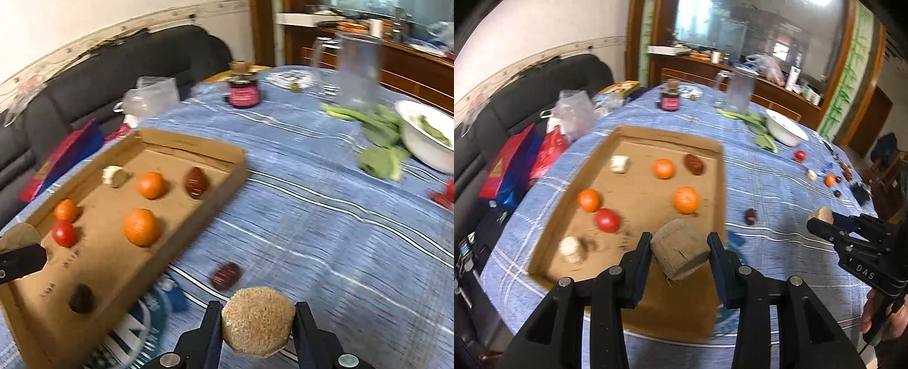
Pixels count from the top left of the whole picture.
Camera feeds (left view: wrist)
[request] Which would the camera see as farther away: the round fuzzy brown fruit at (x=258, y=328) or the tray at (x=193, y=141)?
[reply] tray
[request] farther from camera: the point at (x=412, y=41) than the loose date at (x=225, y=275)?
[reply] Yes.
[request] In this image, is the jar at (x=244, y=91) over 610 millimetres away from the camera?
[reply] No.
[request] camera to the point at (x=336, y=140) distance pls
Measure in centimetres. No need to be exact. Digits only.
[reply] 36
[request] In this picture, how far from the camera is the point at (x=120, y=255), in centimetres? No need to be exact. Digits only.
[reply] 25
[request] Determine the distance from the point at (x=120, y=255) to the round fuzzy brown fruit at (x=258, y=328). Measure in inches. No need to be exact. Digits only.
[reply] 8
